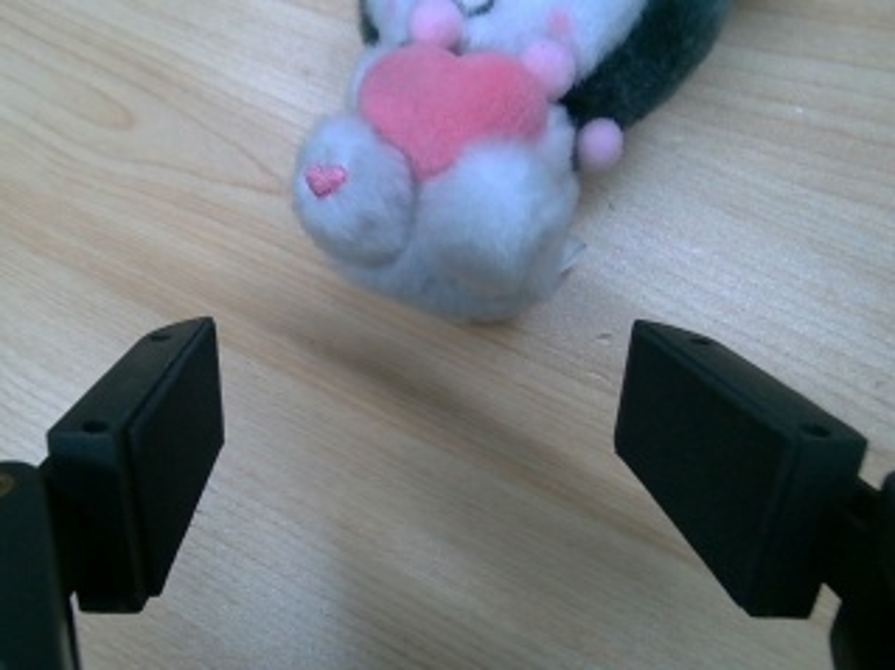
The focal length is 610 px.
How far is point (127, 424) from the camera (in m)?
0.069
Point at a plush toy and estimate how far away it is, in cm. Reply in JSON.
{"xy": [503, 85], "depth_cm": 10.0}
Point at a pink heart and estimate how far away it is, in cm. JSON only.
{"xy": [441, 99], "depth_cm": 9.9}
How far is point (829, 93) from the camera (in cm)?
14.3
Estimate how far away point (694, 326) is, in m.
0.138
